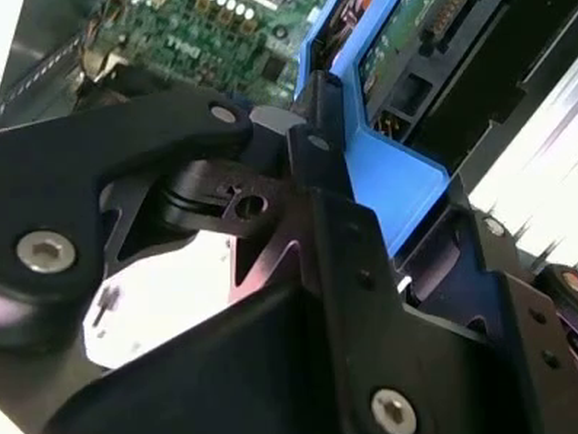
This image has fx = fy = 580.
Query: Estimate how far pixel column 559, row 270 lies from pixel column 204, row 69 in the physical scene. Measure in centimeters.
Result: Close to 37.2 cm.
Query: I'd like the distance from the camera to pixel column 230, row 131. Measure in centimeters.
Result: That's 10.6 cm.
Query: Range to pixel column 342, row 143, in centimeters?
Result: Somewhere near 12.7 cm.
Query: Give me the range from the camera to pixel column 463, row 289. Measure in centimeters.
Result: 11.2 cm.
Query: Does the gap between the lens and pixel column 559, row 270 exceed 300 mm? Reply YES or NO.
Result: NO
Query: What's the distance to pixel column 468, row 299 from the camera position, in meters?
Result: It's about 0.109 m away.
